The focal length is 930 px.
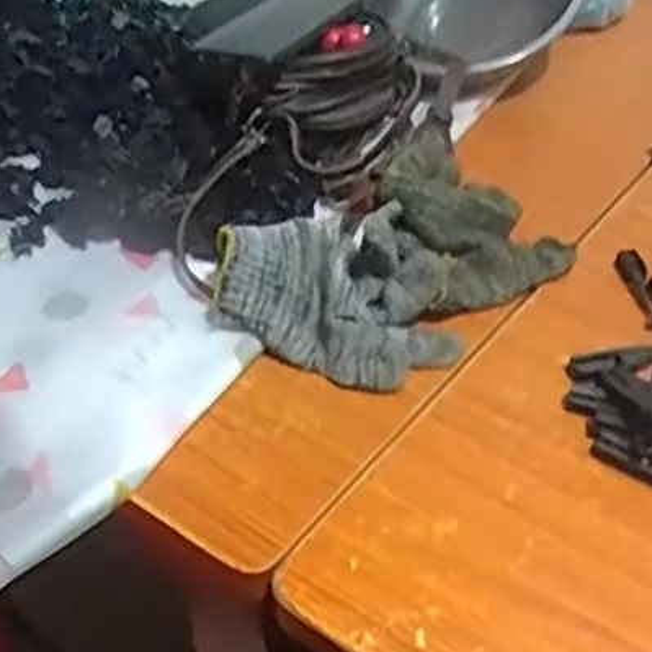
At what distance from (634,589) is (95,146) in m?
0.523

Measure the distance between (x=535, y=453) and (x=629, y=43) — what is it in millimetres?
528

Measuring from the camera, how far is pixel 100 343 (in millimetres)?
597

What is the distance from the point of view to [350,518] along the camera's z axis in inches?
19.68

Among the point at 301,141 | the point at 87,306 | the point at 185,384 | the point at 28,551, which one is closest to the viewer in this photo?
the point at 28,551

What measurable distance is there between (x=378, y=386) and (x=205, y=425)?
108 mm

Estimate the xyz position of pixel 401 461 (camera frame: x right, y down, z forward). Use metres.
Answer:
(0.043, 0.078, 0.533)

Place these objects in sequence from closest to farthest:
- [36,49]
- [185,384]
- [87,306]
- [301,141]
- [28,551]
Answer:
[28,551], [185,384], [87,306], [301,141], [36,49]

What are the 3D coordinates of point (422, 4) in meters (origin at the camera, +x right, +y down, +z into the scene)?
(0.091, -0.302, 0.891)

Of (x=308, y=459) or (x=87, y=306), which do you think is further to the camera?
(x=87, y=306)

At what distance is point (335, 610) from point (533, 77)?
1.893ft

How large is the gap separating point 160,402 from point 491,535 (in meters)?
0.208

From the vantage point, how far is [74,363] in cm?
58.0

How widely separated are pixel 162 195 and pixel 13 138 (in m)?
0.174

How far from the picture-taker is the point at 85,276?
66.0cm

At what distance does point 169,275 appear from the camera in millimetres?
647

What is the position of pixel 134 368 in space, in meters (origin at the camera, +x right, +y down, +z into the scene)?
(-0.118, 0.026, 0.577)

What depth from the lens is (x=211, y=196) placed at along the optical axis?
26.40 inches

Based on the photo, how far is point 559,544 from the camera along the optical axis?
0.491 metres

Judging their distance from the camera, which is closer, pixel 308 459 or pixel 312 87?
pixel 308 459

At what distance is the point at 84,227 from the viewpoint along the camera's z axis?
2.265 feet

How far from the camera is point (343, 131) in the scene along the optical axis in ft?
2.427

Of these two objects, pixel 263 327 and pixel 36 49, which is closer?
pixel 263 327
